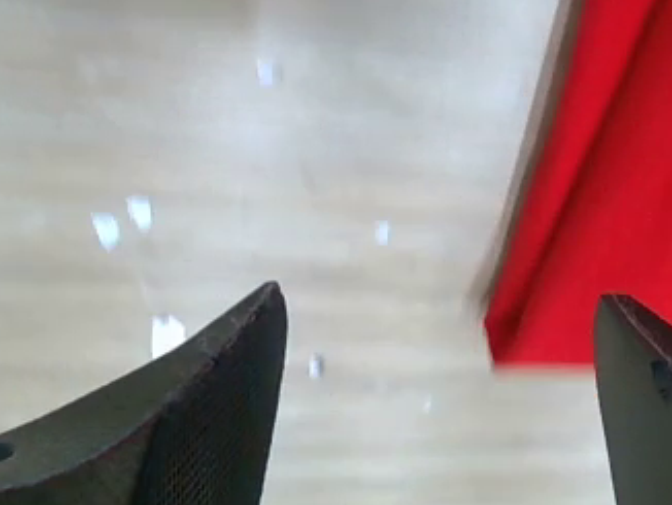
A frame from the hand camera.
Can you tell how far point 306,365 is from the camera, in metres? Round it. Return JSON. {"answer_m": 0.26}
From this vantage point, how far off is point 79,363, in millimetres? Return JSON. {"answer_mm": 251}
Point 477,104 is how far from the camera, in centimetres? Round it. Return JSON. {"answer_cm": 21}
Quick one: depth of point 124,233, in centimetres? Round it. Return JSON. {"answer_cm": 23}
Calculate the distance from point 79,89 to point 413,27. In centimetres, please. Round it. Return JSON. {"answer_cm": 8}
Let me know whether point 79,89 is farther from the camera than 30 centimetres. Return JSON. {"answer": false}
